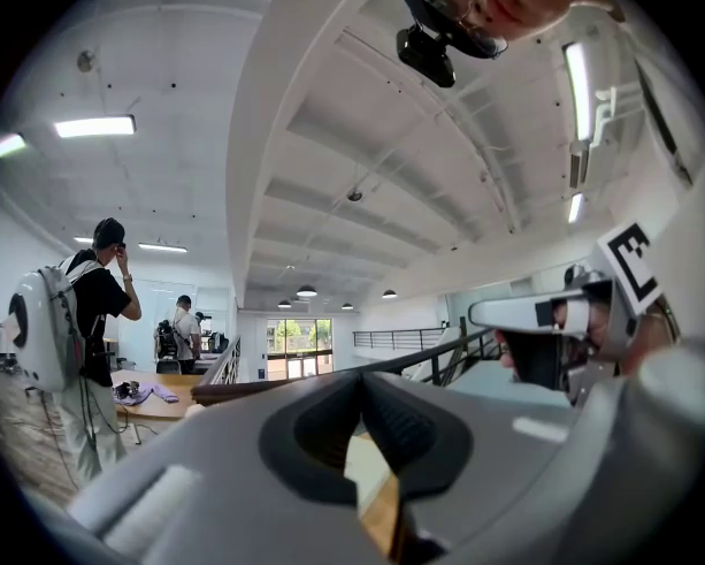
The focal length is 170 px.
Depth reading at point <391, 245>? about 524cm
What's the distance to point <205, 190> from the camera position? about 241cm
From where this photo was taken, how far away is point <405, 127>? about 173cm
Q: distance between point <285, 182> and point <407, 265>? about 510cm
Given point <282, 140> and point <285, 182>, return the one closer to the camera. point <282, 140>
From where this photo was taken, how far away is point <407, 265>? about 646cm
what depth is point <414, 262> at about 627cm
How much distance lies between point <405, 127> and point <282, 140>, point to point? about 164cm
